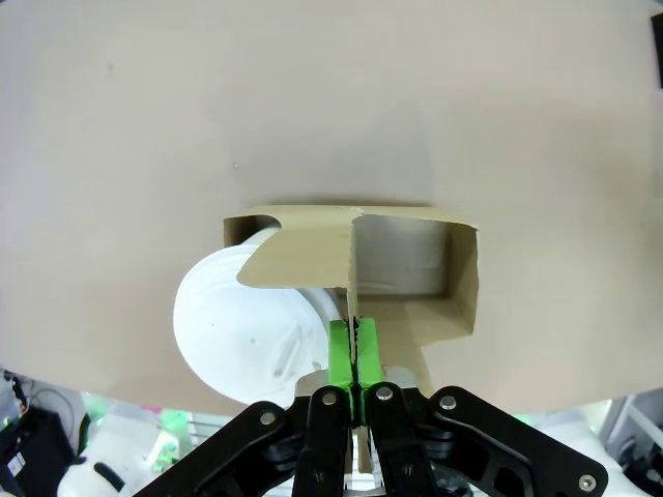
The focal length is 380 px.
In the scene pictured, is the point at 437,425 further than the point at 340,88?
No

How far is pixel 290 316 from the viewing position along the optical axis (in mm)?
195

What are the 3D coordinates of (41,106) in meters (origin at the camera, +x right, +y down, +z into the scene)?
(-0.378, -0.193, 0.358)

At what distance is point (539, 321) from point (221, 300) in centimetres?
37.6

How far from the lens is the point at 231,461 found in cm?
8.6

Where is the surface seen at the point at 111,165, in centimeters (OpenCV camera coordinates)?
(-25.4, -10.3, 37.5)

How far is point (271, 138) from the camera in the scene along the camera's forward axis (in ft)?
1.205

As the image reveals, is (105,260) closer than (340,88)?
No

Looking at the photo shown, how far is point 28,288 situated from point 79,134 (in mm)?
236

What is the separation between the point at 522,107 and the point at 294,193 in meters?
0.266

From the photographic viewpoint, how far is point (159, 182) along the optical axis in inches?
14.91

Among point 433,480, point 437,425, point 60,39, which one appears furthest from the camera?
point 60,39

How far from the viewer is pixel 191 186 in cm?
37.9

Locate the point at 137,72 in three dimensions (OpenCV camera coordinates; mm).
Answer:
(-220, -205, 352)

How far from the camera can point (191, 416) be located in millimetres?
599

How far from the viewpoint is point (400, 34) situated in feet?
1.117

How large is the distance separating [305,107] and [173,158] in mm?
152

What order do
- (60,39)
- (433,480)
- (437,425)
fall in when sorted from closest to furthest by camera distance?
(433,480) < (437,425) < (60,39)

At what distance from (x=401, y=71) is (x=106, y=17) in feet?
1.193

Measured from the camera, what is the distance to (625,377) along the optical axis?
1.382ft

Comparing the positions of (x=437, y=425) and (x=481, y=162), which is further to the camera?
(x=481, y=162)

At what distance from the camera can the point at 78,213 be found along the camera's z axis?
0.388 meters

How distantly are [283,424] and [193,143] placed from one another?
344mm
